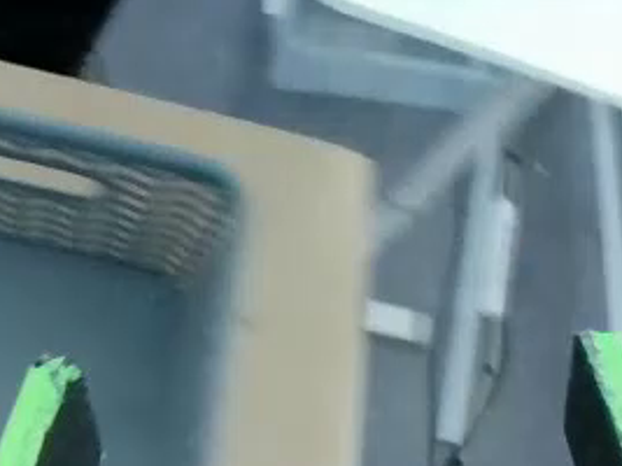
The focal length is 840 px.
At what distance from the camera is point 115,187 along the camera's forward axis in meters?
0.422

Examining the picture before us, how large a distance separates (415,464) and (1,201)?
1.186 m

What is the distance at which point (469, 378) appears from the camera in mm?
1576

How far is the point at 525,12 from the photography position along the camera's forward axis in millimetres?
724

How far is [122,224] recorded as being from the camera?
0.452 m

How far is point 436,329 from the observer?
161.5 cm

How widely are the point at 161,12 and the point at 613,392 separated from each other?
5.533 ft

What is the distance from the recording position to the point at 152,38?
1667mm

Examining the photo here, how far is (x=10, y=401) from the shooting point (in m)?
0.441

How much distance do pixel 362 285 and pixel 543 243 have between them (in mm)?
1333

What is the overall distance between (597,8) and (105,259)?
0.533m

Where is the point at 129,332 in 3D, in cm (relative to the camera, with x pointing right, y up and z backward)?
(-10.4, -5.7, -47.9)

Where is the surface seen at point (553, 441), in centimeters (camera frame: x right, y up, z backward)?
(46.9, -41.2, -159.5)

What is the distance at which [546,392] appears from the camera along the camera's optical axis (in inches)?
64.55

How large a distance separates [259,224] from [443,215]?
123.7 centimetres

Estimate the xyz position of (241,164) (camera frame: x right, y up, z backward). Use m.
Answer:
(-0.046, 0.045, -0.559)

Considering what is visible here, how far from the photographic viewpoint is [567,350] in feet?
5.556
